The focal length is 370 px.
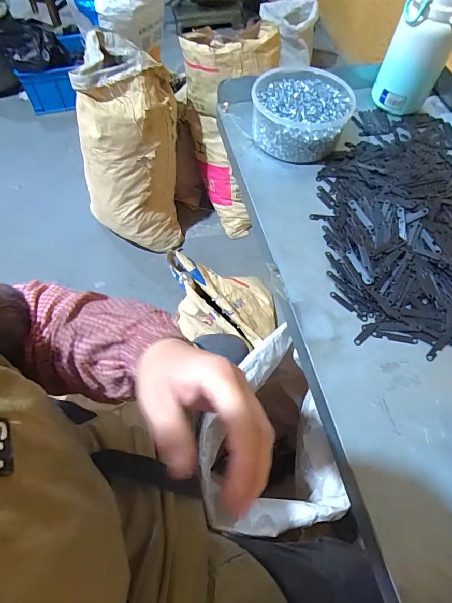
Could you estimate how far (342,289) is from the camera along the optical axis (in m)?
0.443

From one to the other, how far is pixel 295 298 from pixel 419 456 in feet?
0.667

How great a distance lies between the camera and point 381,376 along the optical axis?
15.44 inches

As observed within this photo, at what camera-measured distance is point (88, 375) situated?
33.4 centimetres

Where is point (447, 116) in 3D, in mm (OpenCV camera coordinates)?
(384, -320, 637)

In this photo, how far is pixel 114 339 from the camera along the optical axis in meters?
0.308

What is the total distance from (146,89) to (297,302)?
0.940 m

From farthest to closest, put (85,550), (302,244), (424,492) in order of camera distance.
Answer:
(302,244)
(424,492)
(85,550)

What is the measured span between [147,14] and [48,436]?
1455mm

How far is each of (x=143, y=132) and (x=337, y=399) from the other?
3.368 feet

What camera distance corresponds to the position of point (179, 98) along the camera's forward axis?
1.442m

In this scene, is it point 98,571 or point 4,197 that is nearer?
point 98,571

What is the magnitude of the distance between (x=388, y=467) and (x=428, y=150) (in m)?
0.481

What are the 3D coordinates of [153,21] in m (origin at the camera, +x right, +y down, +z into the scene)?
(-0.245, -0.948, 1.243)

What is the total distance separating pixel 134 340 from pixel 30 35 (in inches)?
76.81

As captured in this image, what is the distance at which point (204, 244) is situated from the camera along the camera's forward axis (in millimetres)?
1547

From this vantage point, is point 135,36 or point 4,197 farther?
point 4,197

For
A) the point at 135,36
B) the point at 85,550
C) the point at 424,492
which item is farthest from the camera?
the point at 135,36

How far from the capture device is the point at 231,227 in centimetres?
152.7

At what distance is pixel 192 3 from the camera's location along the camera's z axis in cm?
225.8

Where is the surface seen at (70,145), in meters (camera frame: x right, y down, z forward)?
(-0.720, -0.722, 1.700)

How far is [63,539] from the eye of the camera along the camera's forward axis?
0.231 metres

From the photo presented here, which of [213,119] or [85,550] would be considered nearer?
[85,550]
